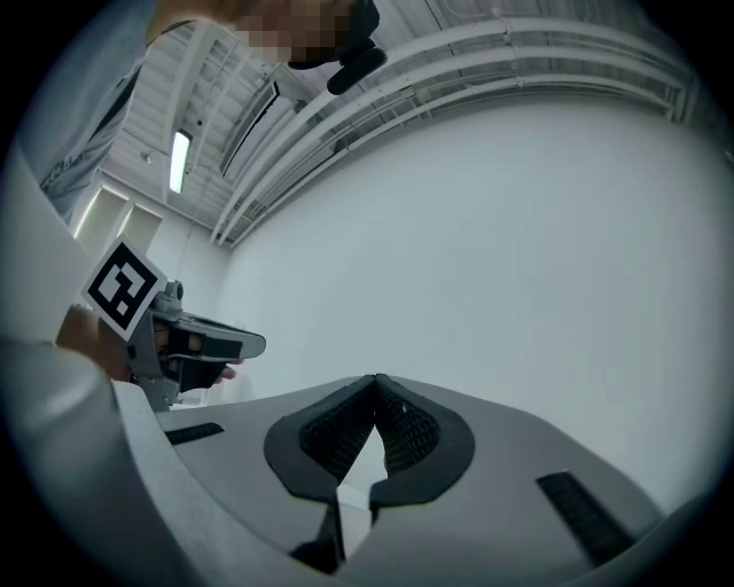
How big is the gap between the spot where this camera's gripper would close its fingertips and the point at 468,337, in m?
0.421

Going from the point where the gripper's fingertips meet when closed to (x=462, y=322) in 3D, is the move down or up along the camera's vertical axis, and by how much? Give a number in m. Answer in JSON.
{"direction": "down", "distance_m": 0.033}

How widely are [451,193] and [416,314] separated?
0.504 metres

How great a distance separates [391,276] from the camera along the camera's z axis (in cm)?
63.2

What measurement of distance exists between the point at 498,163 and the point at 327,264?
0.916m

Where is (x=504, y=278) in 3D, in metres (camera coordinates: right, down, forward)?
(0.368, -0.039, 0.417)

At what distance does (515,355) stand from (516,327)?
0.073 meters

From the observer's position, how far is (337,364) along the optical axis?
25.05 inches

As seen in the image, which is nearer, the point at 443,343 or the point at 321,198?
the point at 443,343

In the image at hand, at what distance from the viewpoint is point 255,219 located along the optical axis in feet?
6.471

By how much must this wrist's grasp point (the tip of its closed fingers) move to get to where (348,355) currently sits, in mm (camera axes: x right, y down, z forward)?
(-85, 187, 515)

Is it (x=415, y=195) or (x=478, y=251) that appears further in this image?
(x=415, y=195)

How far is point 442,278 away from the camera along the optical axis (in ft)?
1.716

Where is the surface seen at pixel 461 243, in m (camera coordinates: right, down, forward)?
(0.291, -0.159, 0.521)

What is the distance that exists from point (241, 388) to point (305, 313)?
922mm

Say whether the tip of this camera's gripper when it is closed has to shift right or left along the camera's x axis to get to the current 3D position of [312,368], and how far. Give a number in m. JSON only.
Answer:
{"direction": "left", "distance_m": 0.257}

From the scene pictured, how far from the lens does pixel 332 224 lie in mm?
985

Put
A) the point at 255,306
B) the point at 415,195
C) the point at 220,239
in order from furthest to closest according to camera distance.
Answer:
the point at 220,239 > the point at 255,306 > the point at 415,195

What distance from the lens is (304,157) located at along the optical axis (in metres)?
1.214

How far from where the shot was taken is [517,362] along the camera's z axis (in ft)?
1.098

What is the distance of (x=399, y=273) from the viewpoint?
0.616 meters

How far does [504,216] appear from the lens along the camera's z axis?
18.18 inches

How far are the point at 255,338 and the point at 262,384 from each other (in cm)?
103.8

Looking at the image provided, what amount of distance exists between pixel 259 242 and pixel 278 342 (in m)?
1.396

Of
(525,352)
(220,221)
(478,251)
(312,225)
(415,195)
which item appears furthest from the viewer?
(220,221)

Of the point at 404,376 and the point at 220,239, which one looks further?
the point at 220,239

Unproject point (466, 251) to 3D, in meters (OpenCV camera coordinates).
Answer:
(0.297, -0.129, 0.504)
